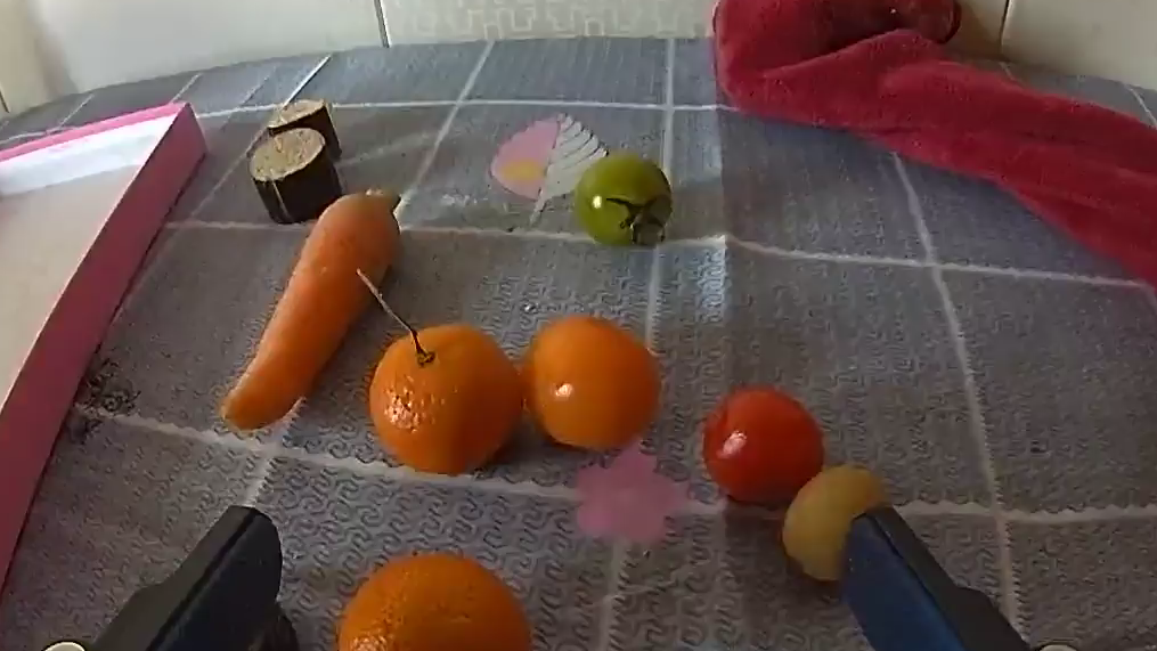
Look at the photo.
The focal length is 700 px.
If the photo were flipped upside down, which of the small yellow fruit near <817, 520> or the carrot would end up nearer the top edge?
the small yellow fruit
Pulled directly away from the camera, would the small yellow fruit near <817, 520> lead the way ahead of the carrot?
no
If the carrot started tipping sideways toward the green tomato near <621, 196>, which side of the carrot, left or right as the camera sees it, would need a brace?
right
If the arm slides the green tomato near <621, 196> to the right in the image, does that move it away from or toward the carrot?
away from
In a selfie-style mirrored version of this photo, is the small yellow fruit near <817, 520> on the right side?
no
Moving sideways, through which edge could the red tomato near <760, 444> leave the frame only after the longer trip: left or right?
left
